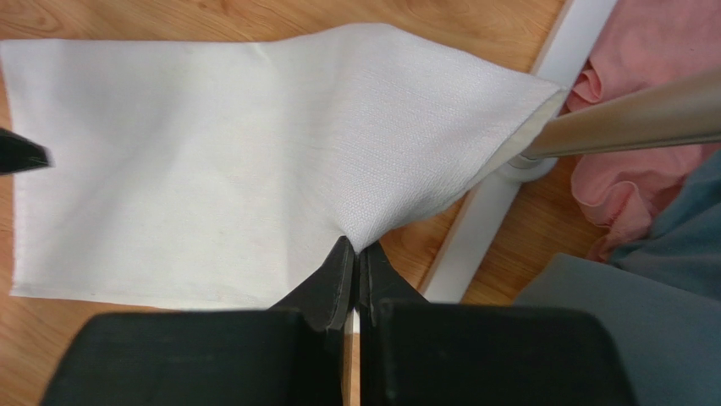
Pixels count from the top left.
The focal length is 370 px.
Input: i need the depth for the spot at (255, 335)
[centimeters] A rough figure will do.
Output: I'd estimate 3cm.
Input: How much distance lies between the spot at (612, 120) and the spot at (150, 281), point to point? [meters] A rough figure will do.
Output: They're about 0.37m apart.
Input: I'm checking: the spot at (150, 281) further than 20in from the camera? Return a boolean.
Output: false
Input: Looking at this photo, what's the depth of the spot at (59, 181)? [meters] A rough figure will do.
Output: Its depth is about 0.34m.
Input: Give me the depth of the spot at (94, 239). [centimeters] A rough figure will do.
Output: It's 34cm away.
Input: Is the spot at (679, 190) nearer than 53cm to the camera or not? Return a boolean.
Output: true
